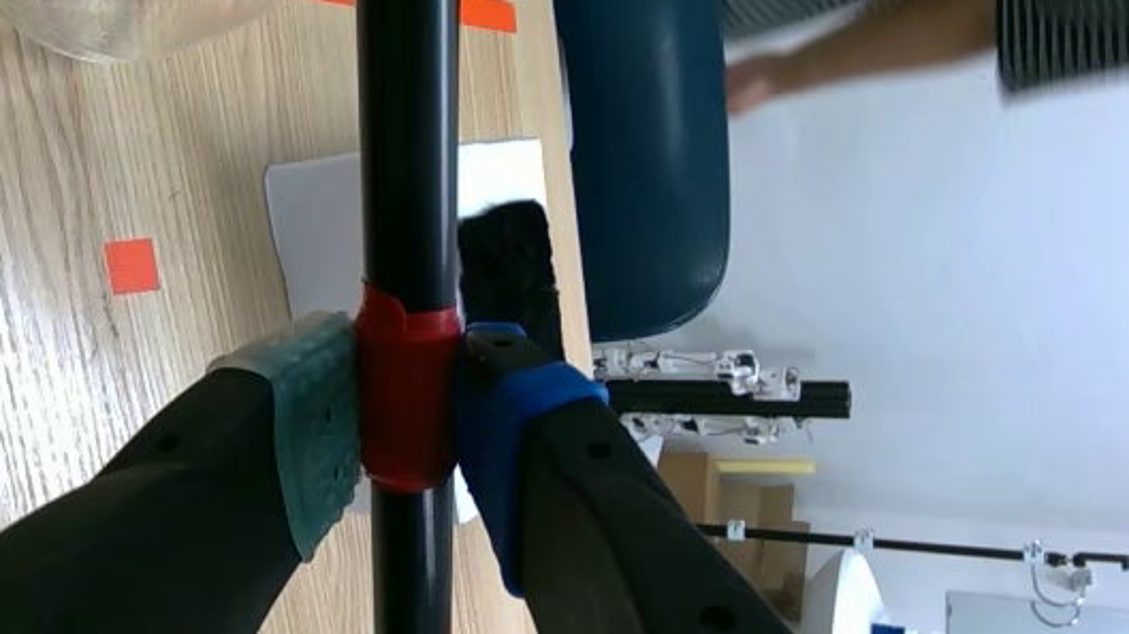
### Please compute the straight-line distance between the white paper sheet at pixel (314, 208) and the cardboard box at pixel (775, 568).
About 2.213 meters apart.

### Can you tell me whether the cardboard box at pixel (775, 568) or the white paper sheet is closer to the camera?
Looks like the white paper sheet.

